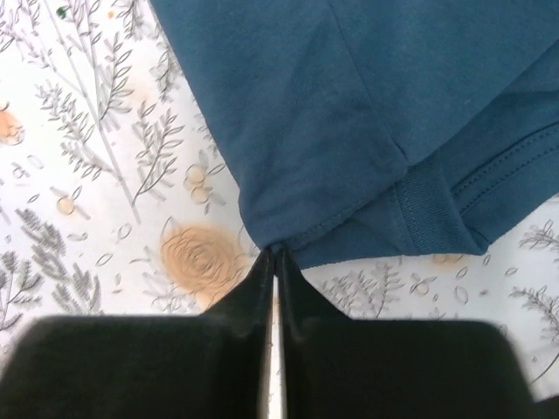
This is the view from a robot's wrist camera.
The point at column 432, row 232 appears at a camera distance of 139 mm.
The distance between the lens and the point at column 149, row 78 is 146 mm.
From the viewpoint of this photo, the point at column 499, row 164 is 135 mm away.
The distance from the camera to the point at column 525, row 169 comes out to 134 mm.
